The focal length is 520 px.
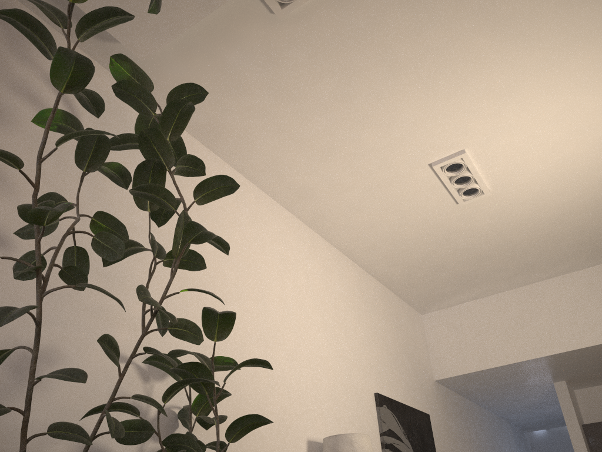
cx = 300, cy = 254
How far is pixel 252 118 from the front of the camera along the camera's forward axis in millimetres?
3350

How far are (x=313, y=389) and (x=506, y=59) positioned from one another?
248 cm

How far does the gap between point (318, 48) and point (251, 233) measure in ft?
4.42

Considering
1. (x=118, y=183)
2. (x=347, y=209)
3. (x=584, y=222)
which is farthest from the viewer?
(x=584, y=222)

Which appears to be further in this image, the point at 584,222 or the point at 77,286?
the point at 584,222

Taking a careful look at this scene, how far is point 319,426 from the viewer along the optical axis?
3627 mm

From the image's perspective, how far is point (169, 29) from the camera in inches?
103

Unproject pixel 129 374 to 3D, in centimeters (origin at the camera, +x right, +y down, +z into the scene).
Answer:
(-79, 55, 240)

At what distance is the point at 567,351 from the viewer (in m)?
5.37

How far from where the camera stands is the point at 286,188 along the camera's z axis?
402 cm

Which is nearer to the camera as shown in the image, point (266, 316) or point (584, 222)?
point (266, 316)

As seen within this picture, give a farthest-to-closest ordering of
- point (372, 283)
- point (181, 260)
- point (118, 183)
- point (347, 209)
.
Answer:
point (372, 283)
point (347, 209)
point (118, 183)
point (181, 260)

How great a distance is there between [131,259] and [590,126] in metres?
3.17

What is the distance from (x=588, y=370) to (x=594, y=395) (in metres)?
0.92

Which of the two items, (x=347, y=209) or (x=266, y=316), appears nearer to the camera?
(x=266, y=316)

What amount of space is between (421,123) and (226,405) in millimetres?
2190

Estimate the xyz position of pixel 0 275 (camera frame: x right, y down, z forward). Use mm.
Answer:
(-1172, 82, 2033)

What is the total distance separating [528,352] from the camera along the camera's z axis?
18.3ft

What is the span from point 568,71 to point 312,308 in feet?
7.76

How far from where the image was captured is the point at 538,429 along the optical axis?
9.31 m

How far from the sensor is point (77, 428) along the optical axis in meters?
1.46

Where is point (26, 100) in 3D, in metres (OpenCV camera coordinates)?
(-1.27, -0.71, 2.41)

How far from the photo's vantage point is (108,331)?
2.38 metres
